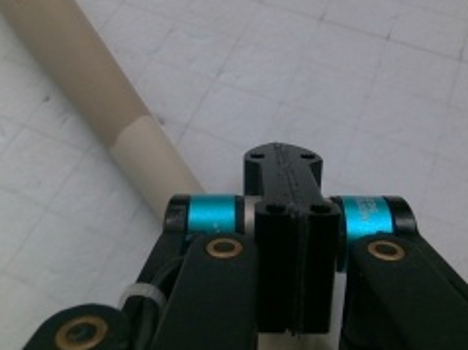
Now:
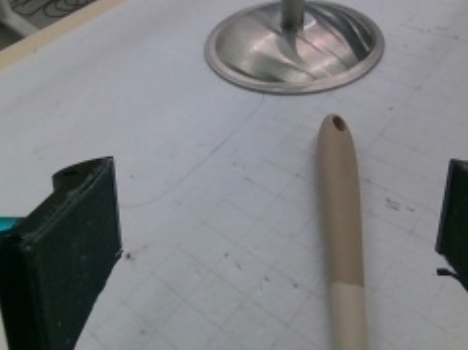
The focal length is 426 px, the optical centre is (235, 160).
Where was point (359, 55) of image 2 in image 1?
out of view
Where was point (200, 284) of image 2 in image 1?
[8, 149]
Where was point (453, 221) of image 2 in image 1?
on the gripper
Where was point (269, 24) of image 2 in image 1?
out of view
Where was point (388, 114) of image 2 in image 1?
out of view
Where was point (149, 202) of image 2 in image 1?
out of view
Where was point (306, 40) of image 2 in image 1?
out of view
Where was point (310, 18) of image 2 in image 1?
out of view
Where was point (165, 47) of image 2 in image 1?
out of view
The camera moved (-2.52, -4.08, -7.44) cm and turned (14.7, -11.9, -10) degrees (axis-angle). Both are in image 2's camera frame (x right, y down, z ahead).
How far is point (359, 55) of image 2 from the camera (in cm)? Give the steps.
In image 1: out of view, so can't triangulate
Depth ≈ 33.6 cm
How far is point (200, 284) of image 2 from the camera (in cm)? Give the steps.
In image 1: (8, 149)
Lens distortion: small
With the camera's turn undone = (8, 149) rotated by (-14.7, 11.9, 10) degrees = (105, 226)
Parallax in x = 105 − 200 = -95 px
Pixels from centre = 105 − 235 = -130 px
Depth = (focal length × move right − pixels from centre × move ahead) ÷ parallax = (426 × (-2.52) − (-130) × (-7.44)) ÷ (-95) = (-1073.52 − 967.2) ÷ (-95) = -2040.72 ÷ (-95) = 21.5 cm
